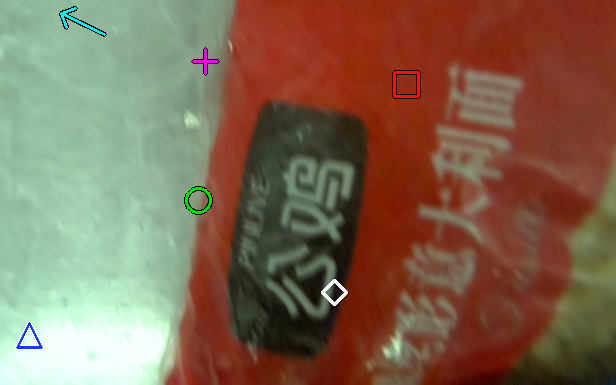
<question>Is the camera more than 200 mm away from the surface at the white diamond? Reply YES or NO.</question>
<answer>NO.</answer>
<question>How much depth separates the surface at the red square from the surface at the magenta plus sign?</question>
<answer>42 mm.</answer>
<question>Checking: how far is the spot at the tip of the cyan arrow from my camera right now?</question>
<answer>122 mm.</answer>
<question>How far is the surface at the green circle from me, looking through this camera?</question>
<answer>137 mm.</answer>
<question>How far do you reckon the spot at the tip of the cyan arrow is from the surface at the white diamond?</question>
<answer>107 mm.</answer>
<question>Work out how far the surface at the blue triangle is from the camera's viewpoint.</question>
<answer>135 mm.</answer>
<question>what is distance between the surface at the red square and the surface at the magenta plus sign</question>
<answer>67 mm.</answer>
